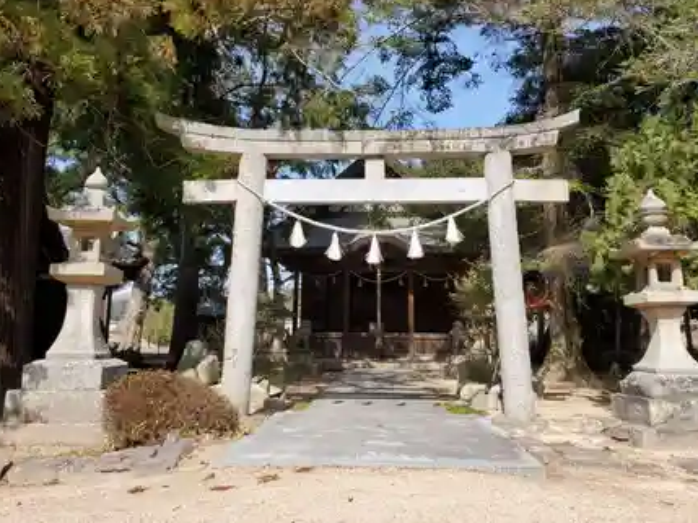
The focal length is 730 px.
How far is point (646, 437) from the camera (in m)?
8.59
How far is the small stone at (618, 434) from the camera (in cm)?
911.7
